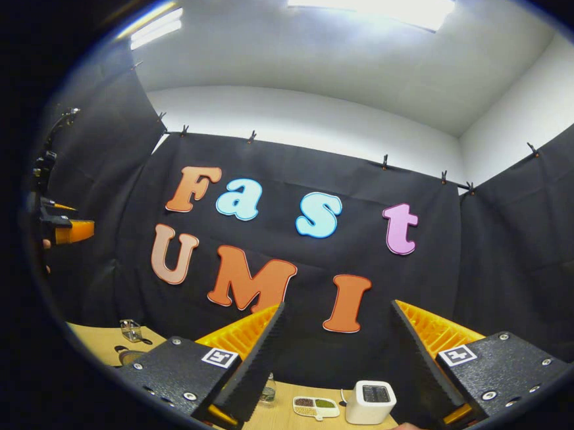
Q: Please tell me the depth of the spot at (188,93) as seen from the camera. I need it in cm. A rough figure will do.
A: Close to 266 cm.
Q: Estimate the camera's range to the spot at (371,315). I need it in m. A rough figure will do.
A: Somewhere near 0.73 m.
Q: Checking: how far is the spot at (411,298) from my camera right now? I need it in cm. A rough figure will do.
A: I'd estimate 74 cm.
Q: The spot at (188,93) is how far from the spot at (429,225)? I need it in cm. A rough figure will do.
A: I get 382 cm.
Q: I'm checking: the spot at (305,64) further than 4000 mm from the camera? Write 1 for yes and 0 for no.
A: 0
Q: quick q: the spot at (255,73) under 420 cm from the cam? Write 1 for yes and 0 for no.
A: 1
